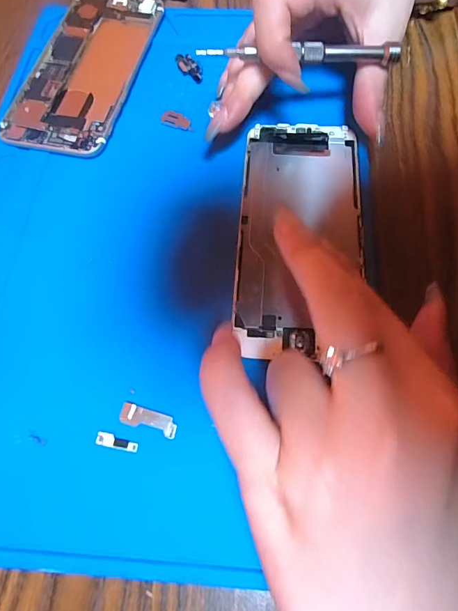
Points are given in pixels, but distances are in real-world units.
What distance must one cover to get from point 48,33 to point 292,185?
206 mm

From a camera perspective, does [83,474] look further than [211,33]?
No

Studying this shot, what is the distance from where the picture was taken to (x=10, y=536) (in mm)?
183

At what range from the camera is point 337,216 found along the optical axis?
0.20 meters

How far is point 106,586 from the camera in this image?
0.18 m

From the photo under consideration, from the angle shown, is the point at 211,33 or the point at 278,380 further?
the point at 211,33

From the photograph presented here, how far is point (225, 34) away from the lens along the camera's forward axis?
0.798 ft

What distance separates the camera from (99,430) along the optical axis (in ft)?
0.62

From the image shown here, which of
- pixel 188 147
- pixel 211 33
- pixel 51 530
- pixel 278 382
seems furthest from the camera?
pixel 211 33

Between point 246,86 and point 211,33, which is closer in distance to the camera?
point 246,86

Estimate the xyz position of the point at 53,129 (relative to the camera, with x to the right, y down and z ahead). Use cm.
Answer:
(-10.4, -11.0, 23.2)

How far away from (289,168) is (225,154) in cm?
4.0

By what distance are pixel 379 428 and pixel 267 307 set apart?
0.296 ft

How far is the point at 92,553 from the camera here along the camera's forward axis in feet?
0.58

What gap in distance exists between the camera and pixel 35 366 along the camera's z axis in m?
0.20

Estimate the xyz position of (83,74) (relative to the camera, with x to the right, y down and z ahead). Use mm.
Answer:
(-94, -153, 243)

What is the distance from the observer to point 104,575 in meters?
0.17

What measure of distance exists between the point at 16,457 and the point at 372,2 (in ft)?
0.89

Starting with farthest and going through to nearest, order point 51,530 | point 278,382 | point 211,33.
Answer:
1. point 211,33
2. point 51,530
3. point 278,382

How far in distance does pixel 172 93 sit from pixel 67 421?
0.19 meters

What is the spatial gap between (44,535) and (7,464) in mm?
33

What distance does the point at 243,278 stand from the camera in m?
0.20

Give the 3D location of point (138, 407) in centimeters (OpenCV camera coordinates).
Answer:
(-3.8, 4.1, 18.9)
